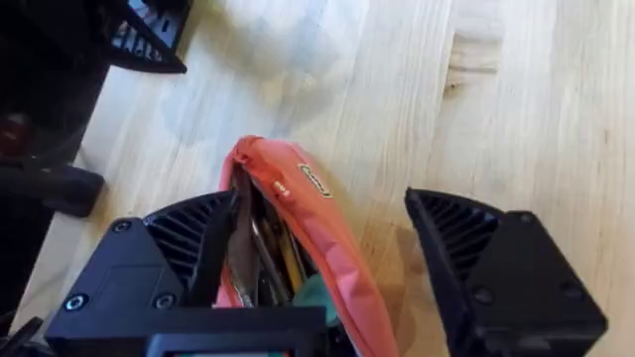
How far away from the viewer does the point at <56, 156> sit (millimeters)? It's roughly 387 millimeters from the lens.
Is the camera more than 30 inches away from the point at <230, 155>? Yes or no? No.
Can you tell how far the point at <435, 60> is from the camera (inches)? Depth: 14.1 inches.
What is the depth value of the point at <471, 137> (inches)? The point at <471, 137> sits about 13.3 inches away.
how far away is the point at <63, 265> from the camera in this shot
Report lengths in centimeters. It's 36.3 centimeters away.
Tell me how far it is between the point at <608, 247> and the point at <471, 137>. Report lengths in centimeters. I get 14.3 centimeters.
